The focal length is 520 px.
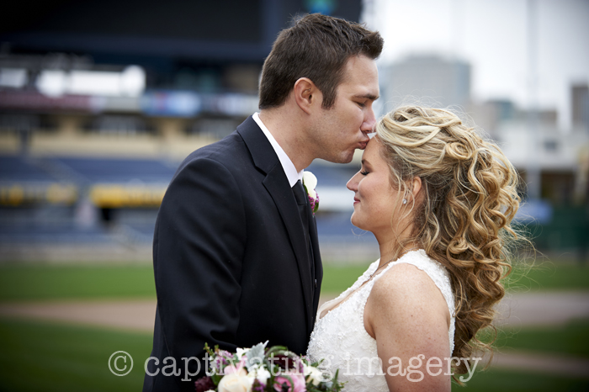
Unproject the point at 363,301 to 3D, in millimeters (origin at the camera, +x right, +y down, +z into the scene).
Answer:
(335, 516, 2520)

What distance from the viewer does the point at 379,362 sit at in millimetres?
2402

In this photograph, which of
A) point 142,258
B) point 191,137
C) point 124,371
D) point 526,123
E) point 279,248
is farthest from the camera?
point 526,123

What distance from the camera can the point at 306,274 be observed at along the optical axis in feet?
8.07

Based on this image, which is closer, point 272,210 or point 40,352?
point 272,210

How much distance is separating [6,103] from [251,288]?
42005 millimetres

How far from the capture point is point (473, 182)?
2.55 metres

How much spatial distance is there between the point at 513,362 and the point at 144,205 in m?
30.3

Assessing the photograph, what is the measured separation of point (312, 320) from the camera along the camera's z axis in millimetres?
2609

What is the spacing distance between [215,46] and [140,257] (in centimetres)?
1403

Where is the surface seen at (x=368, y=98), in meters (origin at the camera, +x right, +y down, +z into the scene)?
(0.38, -0.50, 2.67)

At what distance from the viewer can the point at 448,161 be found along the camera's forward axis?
255 cm

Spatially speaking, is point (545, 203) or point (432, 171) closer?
point (432, 171)

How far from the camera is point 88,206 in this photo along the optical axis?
31.8 meters

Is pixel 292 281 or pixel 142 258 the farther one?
pixel 142 258

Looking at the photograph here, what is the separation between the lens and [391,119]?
2.69m

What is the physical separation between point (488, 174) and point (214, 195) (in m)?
1.39

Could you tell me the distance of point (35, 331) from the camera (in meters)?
10.4

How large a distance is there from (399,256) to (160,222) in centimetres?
118

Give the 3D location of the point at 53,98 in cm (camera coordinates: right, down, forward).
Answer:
(-1804, -727, 3856)

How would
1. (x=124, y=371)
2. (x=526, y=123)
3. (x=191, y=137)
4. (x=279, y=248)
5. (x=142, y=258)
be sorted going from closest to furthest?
(x=279, y=248) → (x=124, y=371) → (x=142, y=258) → (x=191, y=137) → (x=526, y=123)

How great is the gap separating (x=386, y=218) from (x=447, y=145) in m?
0.47

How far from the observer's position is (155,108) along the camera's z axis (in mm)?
40062
